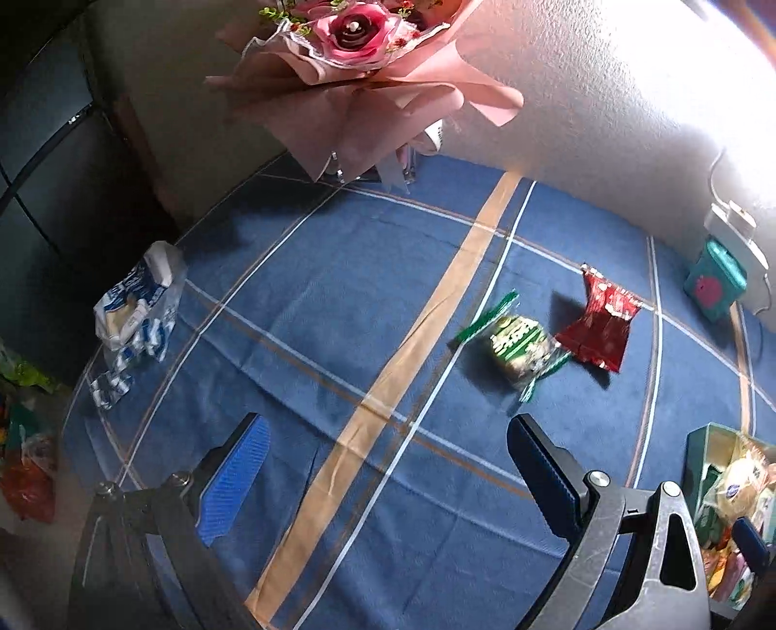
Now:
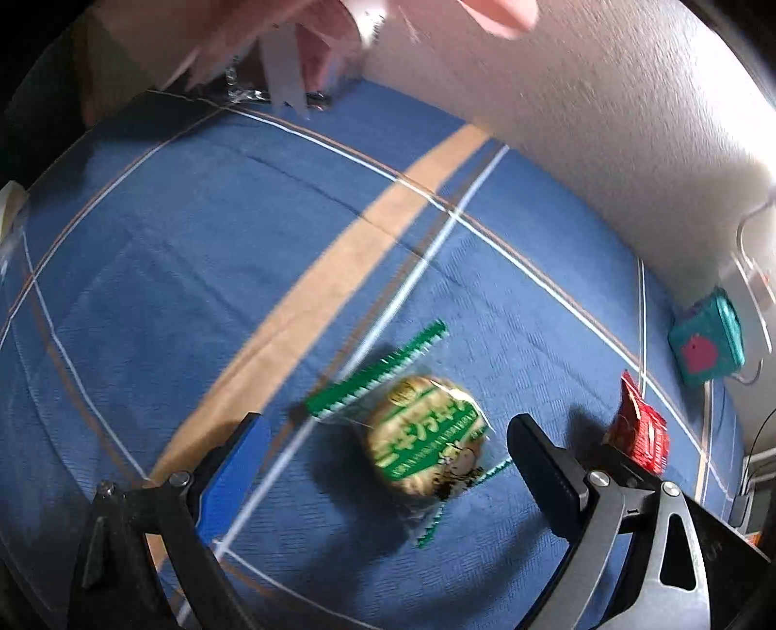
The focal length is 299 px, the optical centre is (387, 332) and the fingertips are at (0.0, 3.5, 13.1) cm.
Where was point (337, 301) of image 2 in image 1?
[460, 291]
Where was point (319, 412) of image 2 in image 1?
[464, 340]
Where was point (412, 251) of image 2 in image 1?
[491, 262]
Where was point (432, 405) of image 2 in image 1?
[517, 326]
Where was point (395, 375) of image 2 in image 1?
[497, 318]
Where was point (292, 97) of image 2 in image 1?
[395, 179]
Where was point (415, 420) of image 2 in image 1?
[510, 333]
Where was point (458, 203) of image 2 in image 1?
[511, 230]
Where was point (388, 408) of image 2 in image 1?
[496, 329]
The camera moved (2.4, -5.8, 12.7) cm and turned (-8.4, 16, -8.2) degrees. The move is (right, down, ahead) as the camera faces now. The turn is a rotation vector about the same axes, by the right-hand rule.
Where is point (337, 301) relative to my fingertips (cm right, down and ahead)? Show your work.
In image 1: (460, 291)
Lens distortion: small
With the camera's turn undone = (460, 291) rotated by (8.4, -16, 8.2) degrees = (384, 252)
Disparity in y = 252 - 301 = -49 px
Pixels from centre = 252 - 332 = -80 px
Depth = (focal length * move down - pixels from centre * move ahead) / disparity = (299 * (-5.8) - (-80) * 12.7) / (-49) = (-1734.2 - (-1016)) / (-49) = -718.2 / (-49) = 14.7 cm
Right of the camera = (x - centre x) * depth / focal length = (337 - 387) * 14.7 / 299 = -2.5 cm
Down from the camera = (y - centre y) * depth / focal length = (301 - 332) * 14.7 / 299 = -1.5 cm
Offset = (right, down, depth) - fingertips = (-2.5, -1.5, 14.7) - (0.0, 3.5, 13.1) = (-2.5, -5.0, 1.6) cm
Between the fingers? no
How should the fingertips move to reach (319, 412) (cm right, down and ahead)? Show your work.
In image 1: (464, 340)
Lens distortion: small
With the camera's turn undone = (464, 340) rotated by (8.4, -16, 8.2) degrees = (380, 301)
Disparity in y = 301 - 412 = -111 px
Pixels from centre = 301 - 332 = -31 px
Depth = (focal length * move down - pixels from centre * move ahead) / disparity = (299 * (-5.8) - (-31) * 12.7) / (-111) = (-1734.2 - (-393.7)) / (-111) = -1340.5 / (-111) = 12.1 cm
Right of the camera ~ -2.9 cm
Down from the camera ~ 3.4 cm
Offset = (right, down, depth) - fingertips = (-2.9, 3.4, 12.1) - (0.0, 3.5, 13.1) = (-2.9, -0.1, -1.0) cm
Between the fingers? maybe
